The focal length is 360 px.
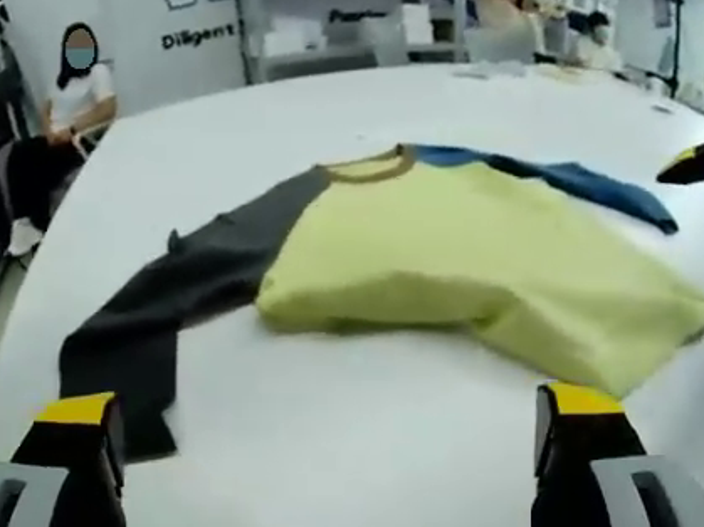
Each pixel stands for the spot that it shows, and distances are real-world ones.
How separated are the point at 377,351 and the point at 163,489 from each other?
0.16 m

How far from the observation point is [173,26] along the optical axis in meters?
1.83

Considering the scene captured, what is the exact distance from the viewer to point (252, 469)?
0.553ft

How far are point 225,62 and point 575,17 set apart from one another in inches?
141.08

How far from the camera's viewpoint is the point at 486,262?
0.29 metres

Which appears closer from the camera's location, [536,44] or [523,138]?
[523,138]

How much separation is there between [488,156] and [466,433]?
13.73 inches

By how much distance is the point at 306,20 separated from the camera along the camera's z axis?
6.459 ft

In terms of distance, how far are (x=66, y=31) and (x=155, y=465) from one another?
6.822 ft

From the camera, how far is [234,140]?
21.72 inches

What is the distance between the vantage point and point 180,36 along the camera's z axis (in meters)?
1.90

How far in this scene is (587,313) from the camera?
215 millimetres

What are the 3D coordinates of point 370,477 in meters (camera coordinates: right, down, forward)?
(0.012, 0.115, 0.166)

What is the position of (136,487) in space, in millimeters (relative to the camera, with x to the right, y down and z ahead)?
(-119, 134, 148)

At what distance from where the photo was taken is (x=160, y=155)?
527 millimetres

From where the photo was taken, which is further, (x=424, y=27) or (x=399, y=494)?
(x=424, y=27)

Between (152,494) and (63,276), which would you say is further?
(63,276)

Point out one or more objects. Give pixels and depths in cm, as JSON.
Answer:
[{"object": "blue sleeve", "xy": [568, 177], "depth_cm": 38.0}, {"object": "seated person", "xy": [78, 81], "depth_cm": 124.1}, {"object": "dark grey sleeve", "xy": [140, 324], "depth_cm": 23.3}, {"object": "white table", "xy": [333, 484], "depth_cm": 16.4}]
